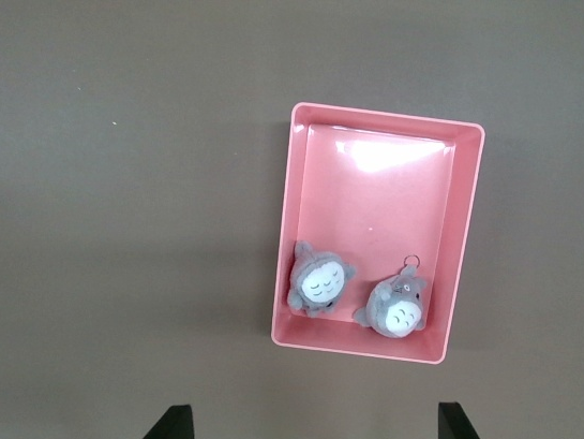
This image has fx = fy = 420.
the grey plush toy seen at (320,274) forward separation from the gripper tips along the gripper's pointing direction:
426 mm
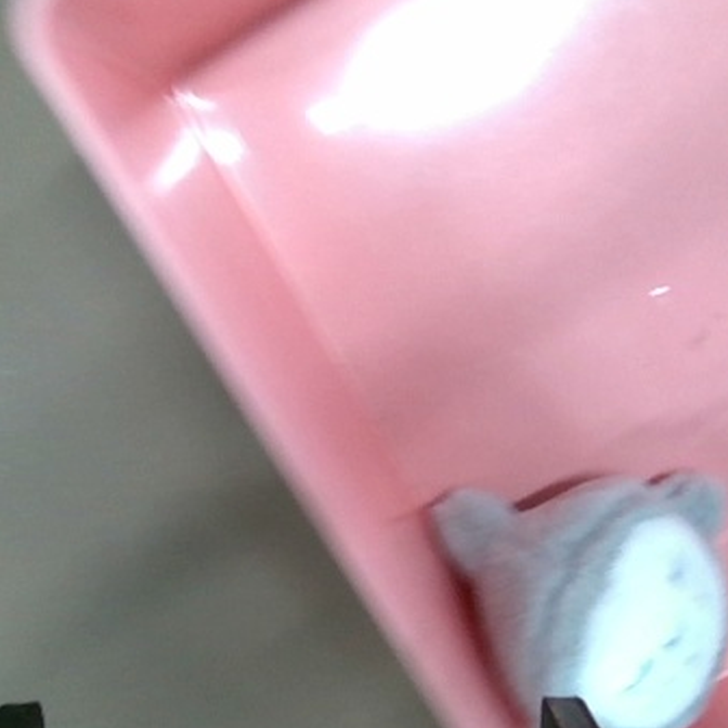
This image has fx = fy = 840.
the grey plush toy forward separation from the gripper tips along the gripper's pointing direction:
98 mm
